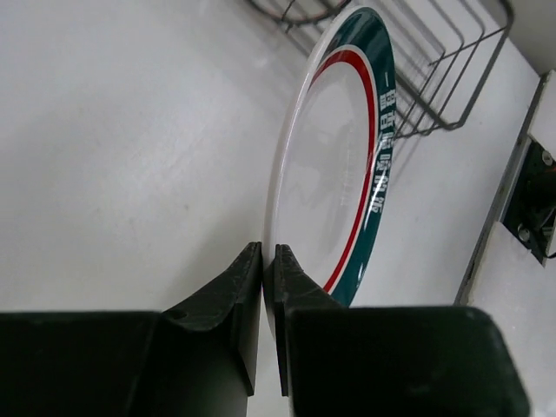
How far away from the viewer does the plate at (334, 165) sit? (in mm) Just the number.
230
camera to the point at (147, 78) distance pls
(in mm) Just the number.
346
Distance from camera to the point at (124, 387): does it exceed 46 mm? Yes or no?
no
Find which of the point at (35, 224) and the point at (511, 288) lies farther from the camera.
point at (511, 288)
